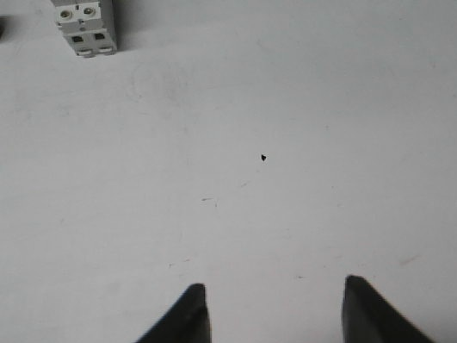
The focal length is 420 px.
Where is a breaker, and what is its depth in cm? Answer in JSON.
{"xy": [84, 24], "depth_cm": 33.8}
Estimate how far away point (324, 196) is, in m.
0.342
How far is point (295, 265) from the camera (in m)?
0.322
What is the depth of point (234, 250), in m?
0.324
